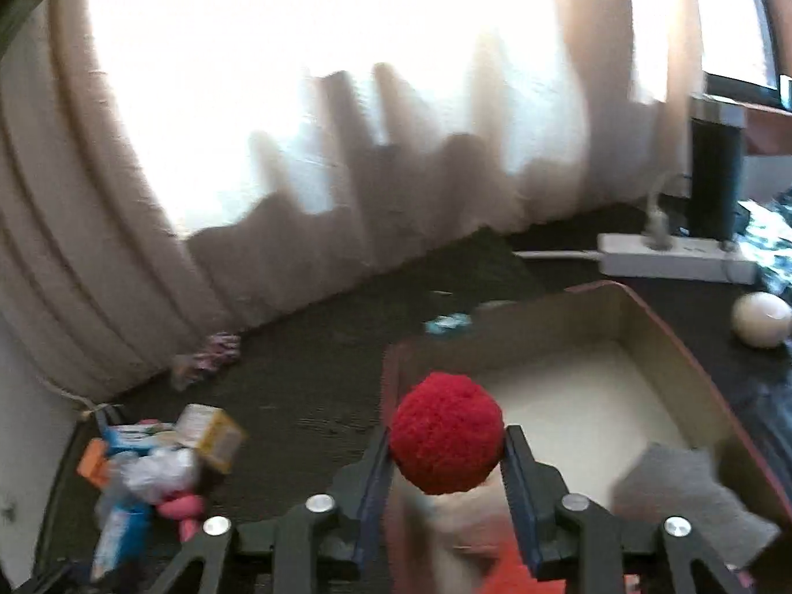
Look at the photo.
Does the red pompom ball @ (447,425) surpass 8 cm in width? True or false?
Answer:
False
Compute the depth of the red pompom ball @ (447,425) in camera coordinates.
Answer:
Close to 99 mm.
